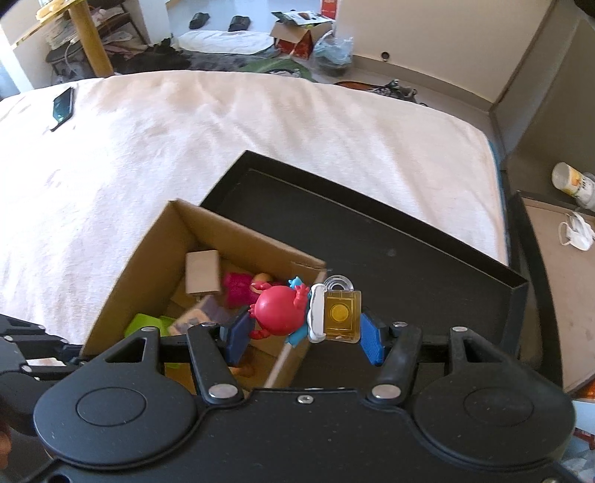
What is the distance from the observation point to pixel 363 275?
0.308m

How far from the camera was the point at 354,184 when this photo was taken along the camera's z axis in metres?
0.361

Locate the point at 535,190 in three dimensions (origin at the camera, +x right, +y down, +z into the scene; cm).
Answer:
(48.3, -11.6, 42.2)

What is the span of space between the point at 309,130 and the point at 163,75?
0.375 m

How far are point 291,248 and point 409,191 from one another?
0.220 metres

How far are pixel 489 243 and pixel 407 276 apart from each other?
5.62 inches

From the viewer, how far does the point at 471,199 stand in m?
0.349

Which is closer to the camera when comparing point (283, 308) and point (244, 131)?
point (283, 308)

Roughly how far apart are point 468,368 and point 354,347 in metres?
0.229

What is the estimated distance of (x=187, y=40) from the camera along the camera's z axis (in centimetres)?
126.4

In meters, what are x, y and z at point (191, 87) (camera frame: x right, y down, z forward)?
(-0.221, -0.310, 0.441)

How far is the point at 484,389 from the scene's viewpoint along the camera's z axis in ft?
0.164

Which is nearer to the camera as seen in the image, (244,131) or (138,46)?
(244,131)

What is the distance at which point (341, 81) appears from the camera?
1.142 m

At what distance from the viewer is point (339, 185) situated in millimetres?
318

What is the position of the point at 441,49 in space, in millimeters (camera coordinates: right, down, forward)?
(667, -963, 977)

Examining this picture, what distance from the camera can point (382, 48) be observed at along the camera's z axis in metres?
1.074

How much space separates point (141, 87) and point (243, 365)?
57.8cm

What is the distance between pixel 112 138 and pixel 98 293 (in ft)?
0.972

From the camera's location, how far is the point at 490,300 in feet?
0.970

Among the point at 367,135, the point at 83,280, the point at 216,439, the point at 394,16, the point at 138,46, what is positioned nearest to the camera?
the point at 216,439

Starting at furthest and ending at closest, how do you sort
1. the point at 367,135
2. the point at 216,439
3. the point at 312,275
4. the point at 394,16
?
1. the point at 394,16
2. the point at 367,135
3. the point at 312,275
4. the point at 216,439

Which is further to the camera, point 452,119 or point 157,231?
point 452,119
